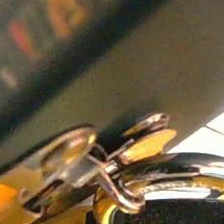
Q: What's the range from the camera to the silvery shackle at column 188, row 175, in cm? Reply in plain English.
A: 6.2 cm, roughly.
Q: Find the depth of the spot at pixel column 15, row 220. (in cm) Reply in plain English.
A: Approximately 6.8 cm.
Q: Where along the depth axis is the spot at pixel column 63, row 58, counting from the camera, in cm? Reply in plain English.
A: 4.7 cm or so.
